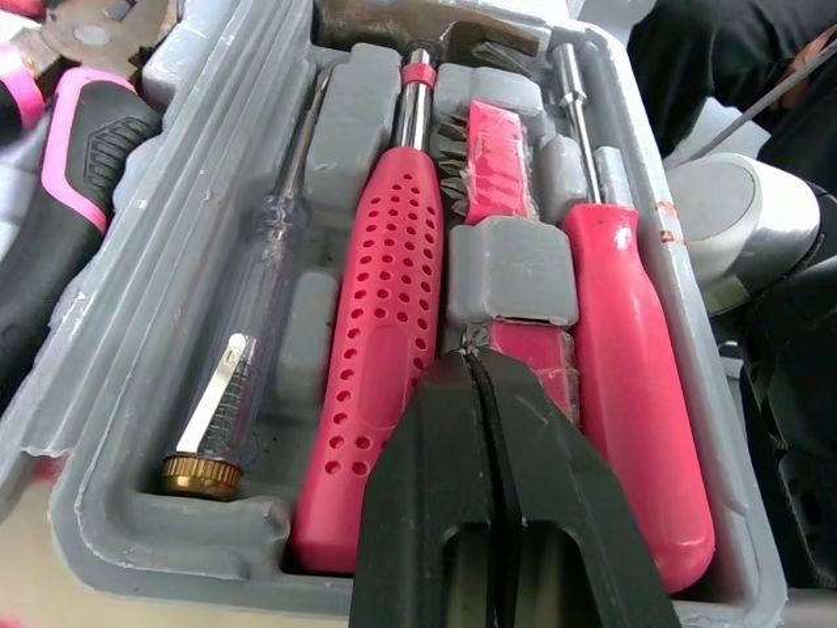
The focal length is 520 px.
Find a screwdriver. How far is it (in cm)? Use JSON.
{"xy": [634, 419], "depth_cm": 9.7}
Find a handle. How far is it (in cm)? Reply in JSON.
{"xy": [102, 121], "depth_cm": 10.5}
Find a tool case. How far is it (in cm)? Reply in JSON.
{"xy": [102, 402], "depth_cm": 7.5}
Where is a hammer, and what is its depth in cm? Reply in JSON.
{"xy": [472, 38], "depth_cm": 17.0}
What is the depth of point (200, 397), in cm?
8.5
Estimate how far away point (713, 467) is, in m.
0.097
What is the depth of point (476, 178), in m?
0.127
